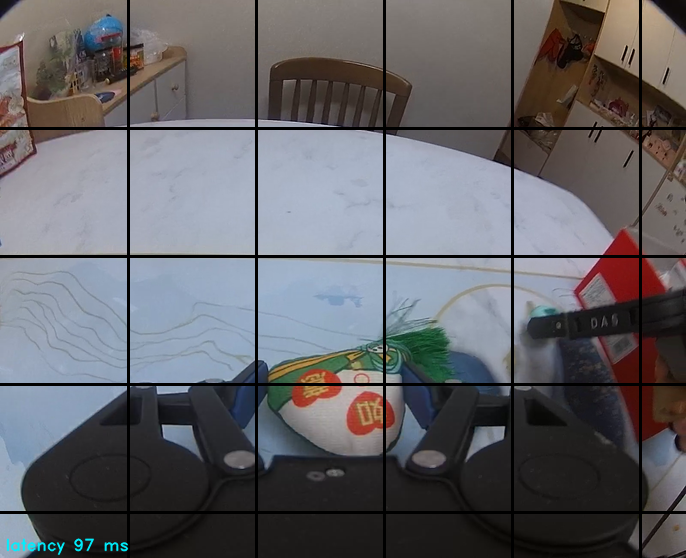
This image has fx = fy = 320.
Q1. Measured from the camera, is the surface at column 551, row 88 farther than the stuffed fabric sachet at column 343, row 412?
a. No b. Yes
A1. b. Yes

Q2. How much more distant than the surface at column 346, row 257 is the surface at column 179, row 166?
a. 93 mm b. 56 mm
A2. b. 56 mm

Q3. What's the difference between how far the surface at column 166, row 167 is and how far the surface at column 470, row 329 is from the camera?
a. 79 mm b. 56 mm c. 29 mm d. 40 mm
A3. a. 79 mm

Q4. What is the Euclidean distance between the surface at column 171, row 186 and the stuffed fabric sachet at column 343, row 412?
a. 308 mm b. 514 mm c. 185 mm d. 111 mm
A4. a. 308 mm

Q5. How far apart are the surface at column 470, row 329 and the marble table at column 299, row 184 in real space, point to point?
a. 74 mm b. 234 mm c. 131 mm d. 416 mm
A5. b. 234 mm

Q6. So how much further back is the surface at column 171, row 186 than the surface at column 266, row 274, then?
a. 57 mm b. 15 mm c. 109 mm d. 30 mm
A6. a. 57 mm

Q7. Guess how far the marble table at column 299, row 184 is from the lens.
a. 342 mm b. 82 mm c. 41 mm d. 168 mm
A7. a. 342 mm

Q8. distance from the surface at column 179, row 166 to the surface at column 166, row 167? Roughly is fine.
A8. 17 mm

